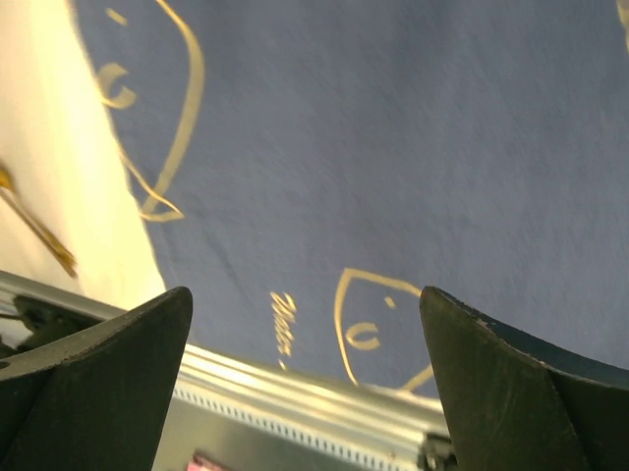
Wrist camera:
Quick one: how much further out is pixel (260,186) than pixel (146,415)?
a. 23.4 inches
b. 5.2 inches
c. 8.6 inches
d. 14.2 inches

c

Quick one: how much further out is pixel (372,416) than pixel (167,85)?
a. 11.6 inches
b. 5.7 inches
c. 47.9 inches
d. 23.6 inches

b

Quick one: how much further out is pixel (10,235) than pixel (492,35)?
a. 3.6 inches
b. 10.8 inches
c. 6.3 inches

b

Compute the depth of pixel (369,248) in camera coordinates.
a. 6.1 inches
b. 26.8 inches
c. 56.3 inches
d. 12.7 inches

d

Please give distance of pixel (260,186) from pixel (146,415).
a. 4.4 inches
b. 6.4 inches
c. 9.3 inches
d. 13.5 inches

c

